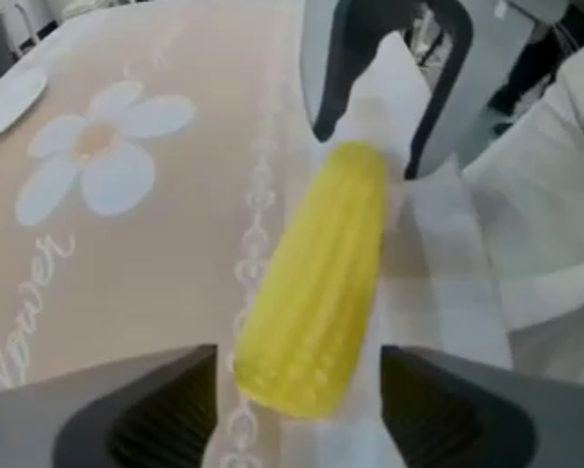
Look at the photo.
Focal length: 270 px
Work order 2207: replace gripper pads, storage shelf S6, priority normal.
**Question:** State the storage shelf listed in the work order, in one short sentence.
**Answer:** The storage shelf listed is S6.

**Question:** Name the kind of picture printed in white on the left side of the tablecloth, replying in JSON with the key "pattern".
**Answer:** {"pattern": "flower"}

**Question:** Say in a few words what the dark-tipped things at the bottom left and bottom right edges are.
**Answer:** The gripper's fingers

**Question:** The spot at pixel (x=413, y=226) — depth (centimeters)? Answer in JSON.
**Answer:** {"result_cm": 17.0}

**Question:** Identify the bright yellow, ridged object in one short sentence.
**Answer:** It is a corn cob, possibly a toy one.

